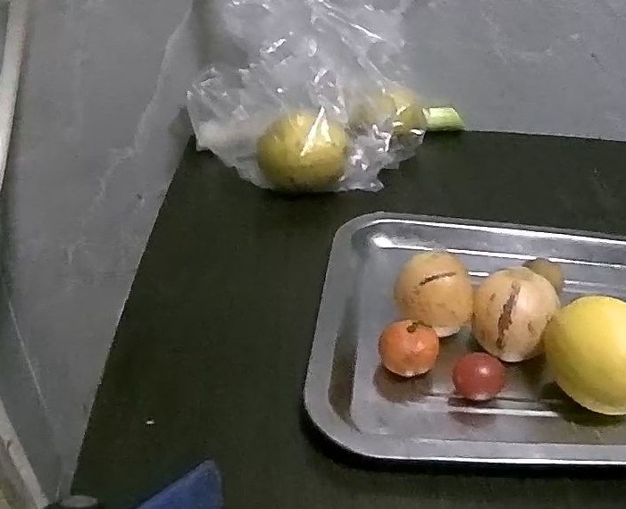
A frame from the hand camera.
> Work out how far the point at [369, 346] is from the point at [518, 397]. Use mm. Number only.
82
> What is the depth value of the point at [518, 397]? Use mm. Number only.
313
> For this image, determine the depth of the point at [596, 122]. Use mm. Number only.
567
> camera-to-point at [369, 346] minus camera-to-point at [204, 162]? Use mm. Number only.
-177
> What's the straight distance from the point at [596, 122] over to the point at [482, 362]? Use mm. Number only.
360
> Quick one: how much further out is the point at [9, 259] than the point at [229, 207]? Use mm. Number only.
205
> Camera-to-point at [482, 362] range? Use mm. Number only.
310
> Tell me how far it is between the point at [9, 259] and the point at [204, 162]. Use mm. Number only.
295
